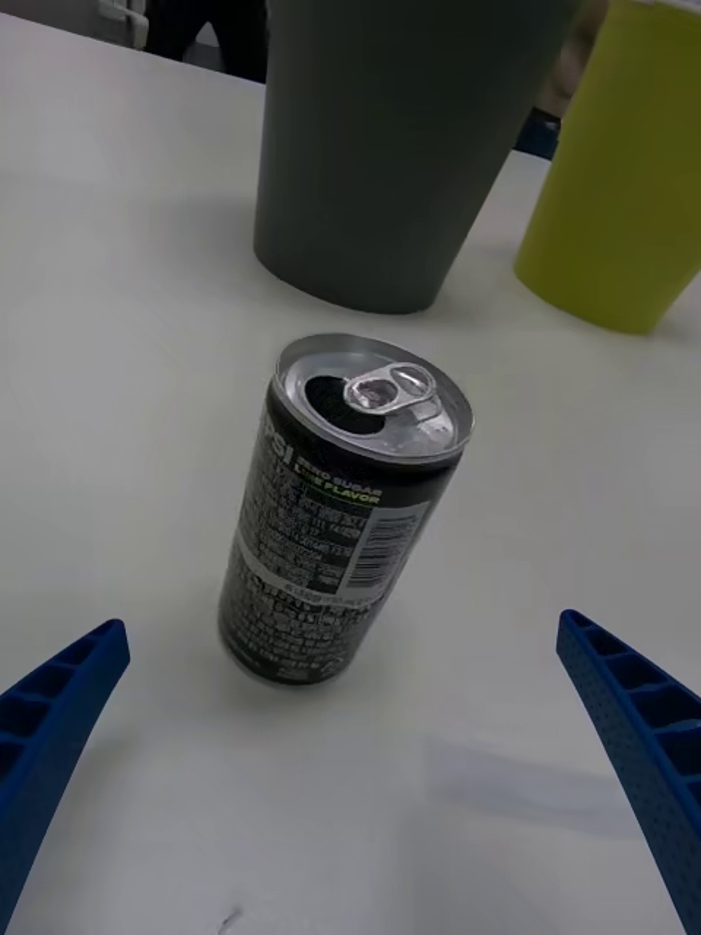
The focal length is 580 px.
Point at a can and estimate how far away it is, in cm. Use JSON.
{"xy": [346, 459], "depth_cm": 13.1}
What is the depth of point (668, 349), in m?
0.55
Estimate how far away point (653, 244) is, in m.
0.49
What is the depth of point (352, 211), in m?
0.38
